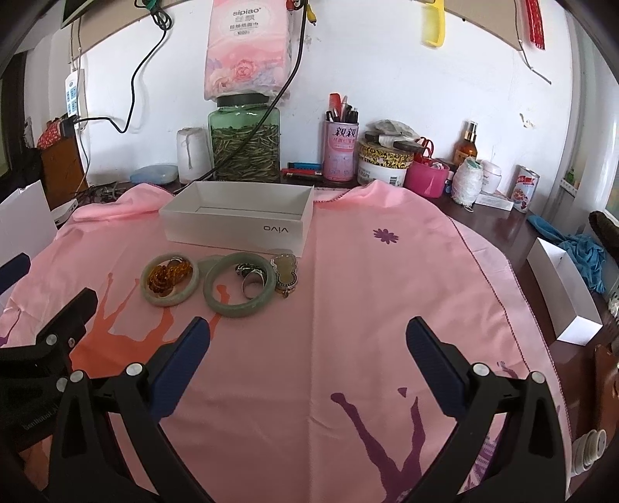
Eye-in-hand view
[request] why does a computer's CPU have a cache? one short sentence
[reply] It keeps frequently used data close by so the CPU waits less on slower main memory.
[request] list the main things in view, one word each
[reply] bangles, box, tablecloth, jar, pens, bottle, can, cable, gripper
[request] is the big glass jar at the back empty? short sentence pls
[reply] No, it's filled with something greenish.
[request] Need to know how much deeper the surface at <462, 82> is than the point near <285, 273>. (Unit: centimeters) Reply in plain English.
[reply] The range offset of the surface at <462, 82> beyond the point near <285, 273> is 10.4 cm.
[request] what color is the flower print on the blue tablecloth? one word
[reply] Purple, though the tablecloth is pink, not blue.
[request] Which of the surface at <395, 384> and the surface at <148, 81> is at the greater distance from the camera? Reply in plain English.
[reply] As for the surface at <395, 384> and the surface at <148, 81>, the farther away is the surface at <148, 81>.
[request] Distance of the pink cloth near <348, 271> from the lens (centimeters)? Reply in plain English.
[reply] The distance between the lens and the pink cloth near <348, 271> is 24.8 cm.
